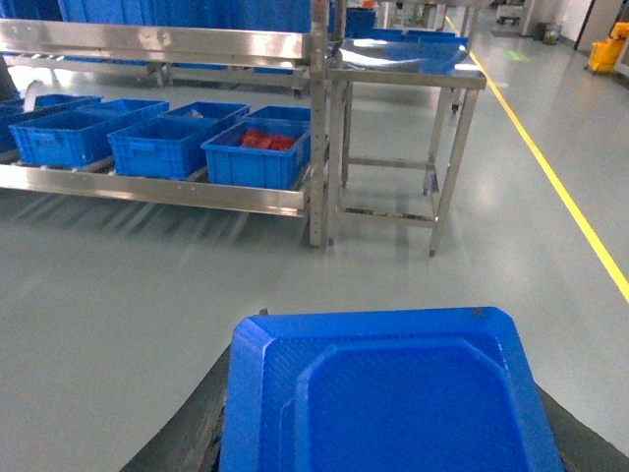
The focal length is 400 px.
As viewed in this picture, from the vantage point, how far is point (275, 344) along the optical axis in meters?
0.065

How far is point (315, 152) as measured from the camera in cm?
153.4

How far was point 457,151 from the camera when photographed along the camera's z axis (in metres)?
1.486

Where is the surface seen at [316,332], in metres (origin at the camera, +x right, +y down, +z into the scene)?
(-0.001, 0.014, 0.066)

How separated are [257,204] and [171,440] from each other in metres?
1.526

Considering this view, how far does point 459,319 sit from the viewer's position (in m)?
0.069

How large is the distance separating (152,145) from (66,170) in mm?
399

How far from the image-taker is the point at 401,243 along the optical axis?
6.182 feet

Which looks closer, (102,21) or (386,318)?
(386,318)

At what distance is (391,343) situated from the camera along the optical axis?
6.5cm

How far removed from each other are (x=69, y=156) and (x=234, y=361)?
1954 millimetres

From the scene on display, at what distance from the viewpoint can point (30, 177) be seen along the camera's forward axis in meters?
1.642

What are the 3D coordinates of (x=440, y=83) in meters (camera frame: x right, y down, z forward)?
(0.401, -0.557, 1.347)

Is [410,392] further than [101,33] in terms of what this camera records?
No

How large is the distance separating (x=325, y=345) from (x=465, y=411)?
0.078ft

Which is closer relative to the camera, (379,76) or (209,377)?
(209,377)

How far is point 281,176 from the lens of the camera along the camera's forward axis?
4.926ft

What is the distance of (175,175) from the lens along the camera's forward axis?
1612 mm

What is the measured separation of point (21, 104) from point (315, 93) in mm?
1686

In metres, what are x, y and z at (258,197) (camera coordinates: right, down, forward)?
(-0.248, -0.190, 1.540)

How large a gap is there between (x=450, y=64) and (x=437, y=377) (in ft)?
5.392

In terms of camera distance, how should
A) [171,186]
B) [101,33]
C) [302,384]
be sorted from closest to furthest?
[302,384]
[101,33]
[171,186]

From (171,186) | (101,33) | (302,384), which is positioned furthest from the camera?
(171,186)
